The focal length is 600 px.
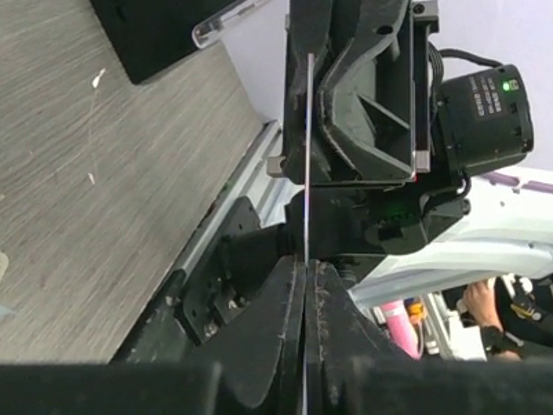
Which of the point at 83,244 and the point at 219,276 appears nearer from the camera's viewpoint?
the point at 83,244

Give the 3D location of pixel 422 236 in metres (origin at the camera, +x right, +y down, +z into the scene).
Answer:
(0.100, 0.020, 0.403)

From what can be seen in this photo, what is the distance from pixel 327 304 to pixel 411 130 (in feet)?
0.553

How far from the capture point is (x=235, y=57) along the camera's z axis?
75.5cm

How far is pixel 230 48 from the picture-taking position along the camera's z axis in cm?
75.1

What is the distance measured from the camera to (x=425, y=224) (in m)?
0.401

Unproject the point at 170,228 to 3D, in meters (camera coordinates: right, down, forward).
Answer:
(-0.087, 0.017, 0.500)

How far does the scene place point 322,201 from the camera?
479 millimetres

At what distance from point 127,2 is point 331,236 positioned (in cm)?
25.0

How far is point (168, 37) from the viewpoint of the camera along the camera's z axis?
0.492 metres

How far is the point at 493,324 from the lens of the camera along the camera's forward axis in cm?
147.2

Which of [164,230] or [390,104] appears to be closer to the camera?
[390,104]

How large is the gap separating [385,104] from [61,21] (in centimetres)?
28.7

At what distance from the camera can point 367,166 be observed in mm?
244

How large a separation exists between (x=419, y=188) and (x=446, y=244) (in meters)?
0.117

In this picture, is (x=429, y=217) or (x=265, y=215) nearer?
(x=429, y=217)

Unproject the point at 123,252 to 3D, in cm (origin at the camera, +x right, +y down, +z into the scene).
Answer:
(-10.8, 3.2, 43.2)

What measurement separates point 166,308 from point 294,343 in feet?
1.262

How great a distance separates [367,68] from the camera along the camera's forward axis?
242 millimetres

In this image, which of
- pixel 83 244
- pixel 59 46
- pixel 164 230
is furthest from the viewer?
pixel 164 230

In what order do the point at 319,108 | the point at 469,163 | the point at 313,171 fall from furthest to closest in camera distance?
the point at 469,163 → the point at 313,171 → the point at 319,108

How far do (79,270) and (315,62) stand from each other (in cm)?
22.3

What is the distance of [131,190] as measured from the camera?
464 mm
